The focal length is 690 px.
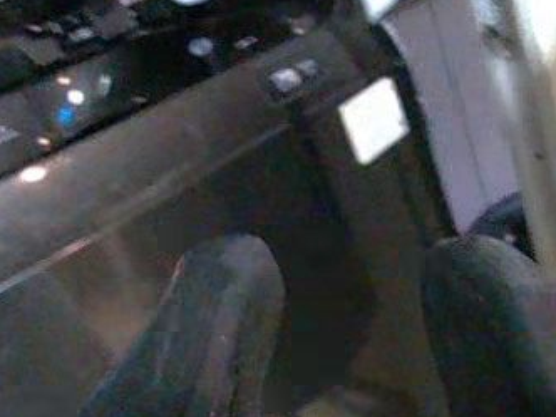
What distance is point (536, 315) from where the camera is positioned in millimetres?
70

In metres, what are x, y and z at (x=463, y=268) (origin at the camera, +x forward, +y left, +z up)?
(0.087, -0.024, -0.008)

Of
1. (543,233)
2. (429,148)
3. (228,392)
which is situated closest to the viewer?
(228,392)

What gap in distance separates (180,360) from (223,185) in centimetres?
33.0

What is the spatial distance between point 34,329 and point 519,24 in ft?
1.262

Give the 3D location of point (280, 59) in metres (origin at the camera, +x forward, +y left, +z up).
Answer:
(0.419, -0.002, 0.092)

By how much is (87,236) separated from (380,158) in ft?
0.687

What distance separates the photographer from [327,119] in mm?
440

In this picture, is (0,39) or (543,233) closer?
(543,233)

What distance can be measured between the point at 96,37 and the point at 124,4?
51mm

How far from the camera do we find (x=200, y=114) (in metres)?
0.387

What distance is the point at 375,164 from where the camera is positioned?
46.5 centimetres

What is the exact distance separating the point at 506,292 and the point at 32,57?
0.748 meters

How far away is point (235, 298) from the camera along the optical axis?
0.077m

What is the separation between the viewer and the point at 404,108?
1.553 feet

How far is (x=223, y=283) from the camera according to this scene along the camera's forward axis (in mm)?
79

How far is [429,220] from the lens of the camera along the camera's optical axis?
48.9cm

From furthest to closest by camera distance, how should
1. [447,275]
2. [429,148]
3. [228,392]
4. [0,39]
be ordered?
1. [0,39]
2. [429,148]
3. [447,275]
4. [228,392]

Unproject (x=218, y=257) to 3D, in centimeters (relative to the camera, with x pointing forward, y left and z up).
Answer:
(8.7, 0.7, -0.6)

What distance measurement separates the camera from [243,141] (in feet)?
1.321

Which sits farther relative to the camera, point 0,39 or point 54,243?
point 0,39

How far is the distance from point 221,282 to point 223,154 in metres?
0.319
